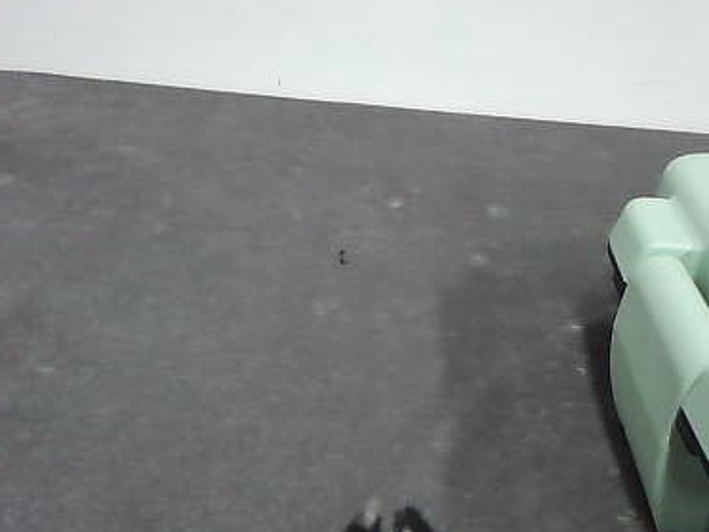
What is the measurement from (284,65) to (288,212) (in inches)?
8.82

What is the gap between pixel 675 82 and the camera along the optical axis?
69.6cm

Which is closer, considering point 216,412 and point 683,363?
point 683,363

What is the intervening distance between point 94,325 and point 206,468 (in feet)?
0.366

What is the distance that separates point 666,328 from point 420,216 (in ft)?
0.813

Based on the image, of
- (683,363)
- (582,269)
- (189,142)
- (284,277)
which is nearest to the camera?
(683,363)

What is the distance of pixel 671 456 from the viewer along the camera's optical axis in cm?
27.0

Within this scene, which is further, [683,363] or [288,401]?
[288,401]

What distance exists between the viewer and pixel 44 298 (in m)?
0.406

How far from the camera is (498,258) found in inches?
18.71

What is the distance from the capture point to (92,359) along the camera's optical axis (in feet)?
1.196

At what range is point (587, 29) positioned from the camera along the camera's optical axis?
67.9cm

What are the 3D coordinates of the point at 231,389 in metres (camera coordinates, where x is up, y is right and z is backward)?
(-0.051, -0.050, -0.352)

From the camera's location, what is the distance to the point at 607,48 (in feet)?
2.249

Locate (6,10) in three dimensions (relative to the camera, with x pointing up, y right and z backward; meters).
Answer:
(0.192, -0.262, -0.685)

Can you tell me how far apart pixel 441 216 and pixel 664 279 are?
22.3 centimetres

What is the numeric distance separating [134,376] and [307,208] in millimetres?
189

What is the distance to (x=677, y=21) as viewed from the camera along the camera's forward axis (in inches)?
26.59

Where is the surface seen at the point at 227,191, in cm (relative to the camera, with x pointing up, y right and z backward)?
(4.5, -7.6, -53.2)

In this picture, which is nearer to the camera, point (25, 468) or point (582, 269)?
point (25, 468)

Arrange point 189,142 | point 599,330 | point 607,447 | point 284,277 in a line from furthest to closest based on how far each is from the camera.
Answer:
1. point 189,142
2. point 284,277
3. point 599,330
4. point 607,447

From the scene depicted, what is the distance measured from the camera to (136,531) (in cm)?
28.0

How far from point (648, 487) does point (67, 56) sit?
0.573 metres
